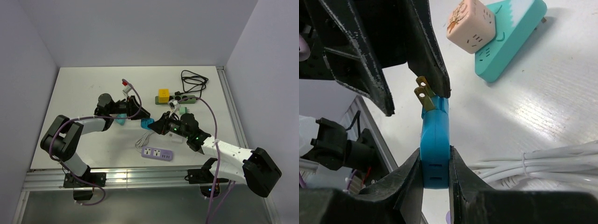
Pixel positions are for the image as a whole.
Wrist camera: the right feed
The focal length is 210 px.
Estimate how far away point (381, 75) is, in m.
0.107
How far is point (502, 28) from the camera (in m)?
0.318
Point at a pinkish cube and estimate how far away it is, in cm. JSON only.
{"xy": [472, 24], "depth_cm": 30.2}
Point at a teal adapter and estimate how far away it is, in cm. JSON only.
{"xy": [512, 37], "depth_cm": 30.4}
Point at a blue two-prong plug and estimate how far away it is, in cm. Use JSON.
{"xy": [433, 127], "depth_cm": 11.9}
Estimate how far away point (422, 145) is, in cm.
11.5
